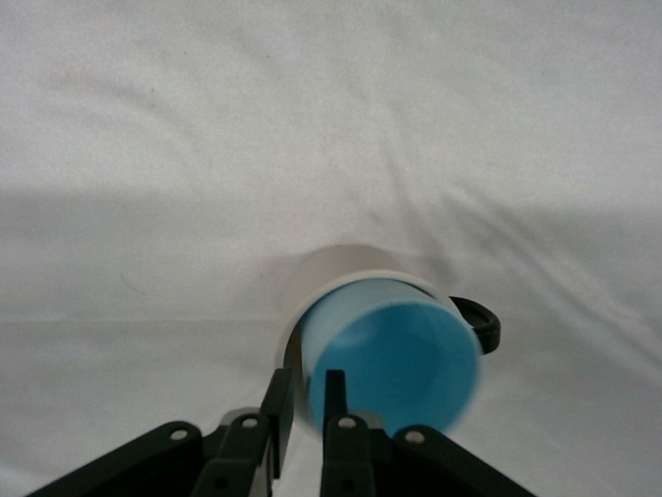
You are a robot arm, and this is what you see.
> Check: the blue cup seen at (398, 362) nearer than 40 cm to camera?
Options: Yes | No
Yes
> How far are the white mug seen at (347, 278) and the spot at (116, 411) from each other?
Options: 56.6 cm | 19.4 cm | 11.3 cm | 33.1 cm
19.4 cm
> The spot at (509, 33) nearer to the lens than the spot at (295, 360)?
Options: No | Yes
No
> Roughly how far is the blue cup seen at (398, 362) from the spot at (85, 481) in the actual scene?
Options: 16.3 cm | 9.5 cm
16.3 cm
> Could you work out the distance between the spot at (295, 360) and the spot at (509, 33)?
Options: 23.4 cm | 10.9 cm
23.4 cm
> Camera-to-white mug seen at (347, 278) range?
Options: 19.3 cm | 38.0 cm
19.3 cm
